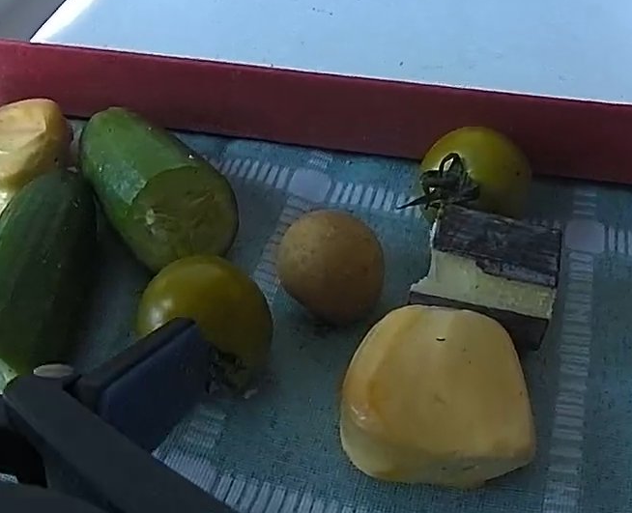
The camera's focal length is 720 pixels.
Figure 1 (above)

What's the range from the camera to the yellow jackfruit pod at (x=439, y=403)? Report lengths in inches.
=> From where the picture was taken, the yellow jackfruit pod at (x=439, y=403) is about 6.2 in away.
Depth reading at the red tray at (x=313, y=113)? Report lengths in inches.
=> Seen from the camera, the red tray at (x=313, y=113) lies at a depth of 9.1 in.
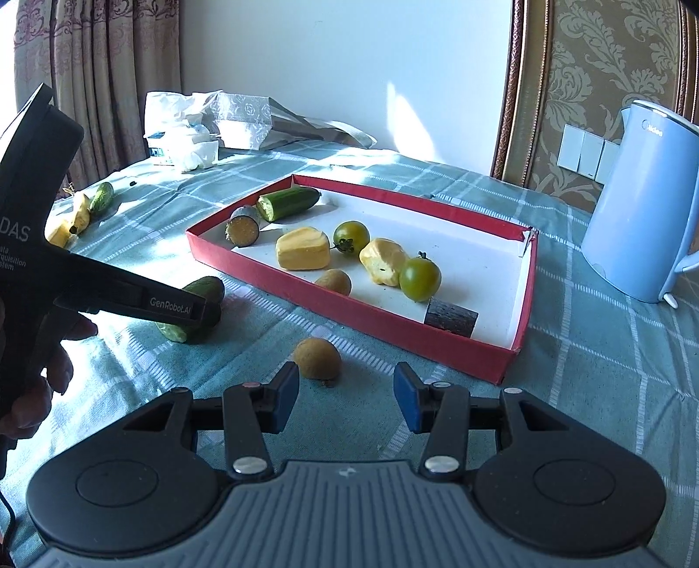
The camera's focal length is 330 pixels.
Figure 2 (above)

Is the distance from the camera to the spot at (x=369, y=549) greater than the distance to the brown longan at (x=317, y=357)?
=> No
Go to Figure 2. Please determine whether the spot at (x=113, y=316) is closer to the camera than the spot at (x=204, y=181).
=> Yes
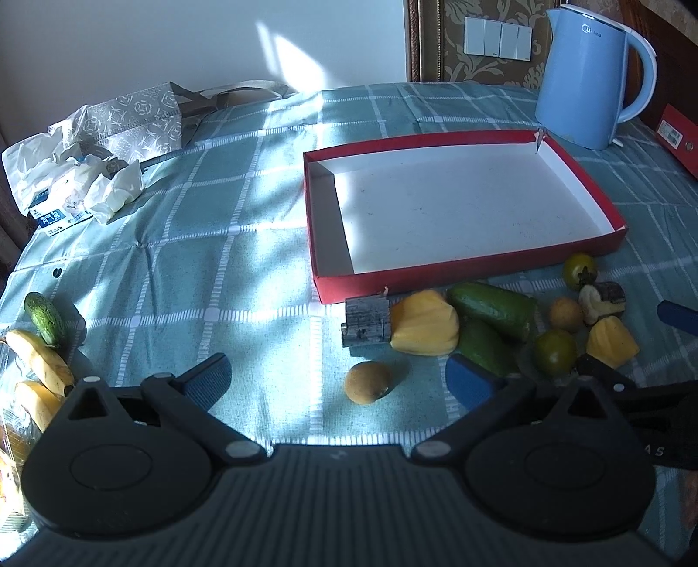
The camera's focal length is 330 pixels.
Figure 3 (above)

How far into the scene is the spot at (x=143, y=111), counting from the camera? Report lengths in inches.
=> The z-distance from the camera to the spot at (x=143, y=111) is 16.2 in.
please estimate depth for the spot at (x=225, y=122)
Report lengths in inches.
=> The distance between the camera and the spot at (x=225, y=122) comes out to 20.3 in.
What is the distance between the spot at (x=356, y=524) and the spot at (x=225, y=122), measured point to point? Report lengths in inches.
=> The distance of the spot at (x=356, y=524) from the spot at (x=225, y=122) is about 24.0 in.
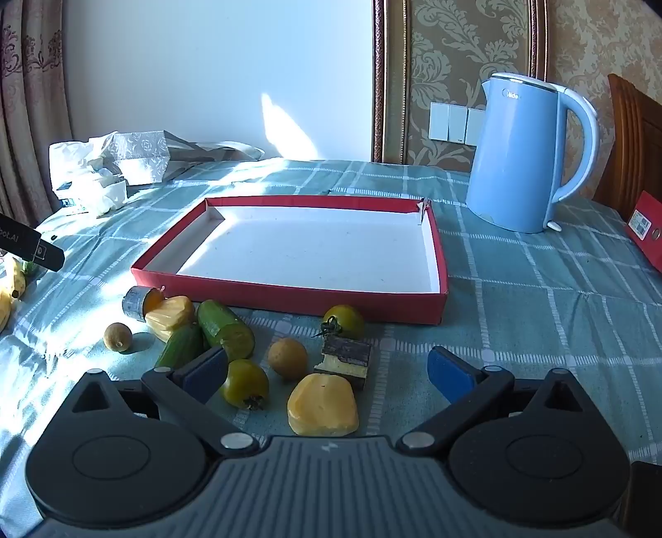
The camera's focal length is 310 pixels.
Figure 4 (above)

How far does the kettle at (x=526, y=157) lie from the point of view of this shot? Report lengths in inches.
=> The kettle at (x=526, y=157) sits 13.9 in from the camera.
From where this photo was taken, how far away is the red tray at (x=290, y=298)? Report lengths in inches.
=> The distance between the lens and the red tray at (x=290, y=298) is 10.3 in.
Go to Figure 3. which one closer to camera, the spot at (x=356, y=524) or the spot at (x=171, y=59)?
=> Comparing how far the spot at (x=356, y=524) and the spot at (x=171, y=59) are from the camera, the nearer is the spot at (x=356, y=524).
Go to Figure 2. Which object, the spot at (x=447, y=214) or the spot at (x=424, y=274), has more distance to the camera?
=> Of the two, the spot at (x=447, y=214) and the spot at (x=424, y=274), the farther is the spot at (x=447, y=214).
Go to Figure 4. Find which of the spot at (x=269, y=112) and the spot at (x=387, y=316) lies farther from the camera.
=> Between the spot at (x=269, y=112) and the spot at (x=387, y=316), the one lying at greater depth is the spot at (x=269, y=112).
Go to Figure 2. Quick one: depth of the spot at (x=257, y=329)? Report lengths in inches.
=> Along the camera's viewing axis, the spot at (x=257, y=329) is 9.7 in out.
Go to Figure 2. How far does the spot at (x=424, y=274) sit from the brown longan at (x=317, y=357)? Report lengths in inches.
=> The straight-line distance between the brown longan at (x=317, y=357) and the spot at (x=424, y=274) is 4.4 in.
